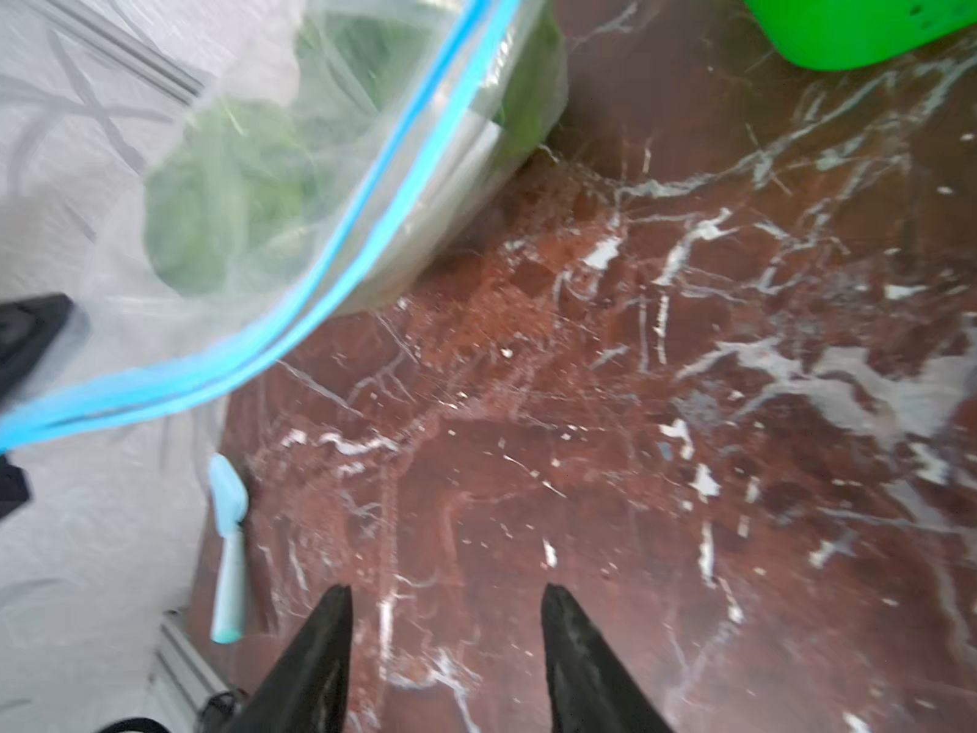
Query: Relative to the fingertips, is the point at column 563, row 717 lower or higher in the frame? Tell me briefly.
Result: The point at column 563, row 717 is lower in the frame.
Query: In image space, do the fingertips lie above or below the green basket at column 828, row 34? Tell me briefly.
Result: The fingertips appear below the green basket at column 828, row 34 in the image.
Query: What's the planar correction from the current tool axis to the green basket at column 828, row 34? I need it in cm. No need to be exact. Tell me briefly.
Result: 15 cm right and 12 cm up, roughly.
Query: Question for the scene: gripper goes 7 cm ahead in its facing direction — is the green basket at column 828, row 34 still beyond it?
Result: Yes.
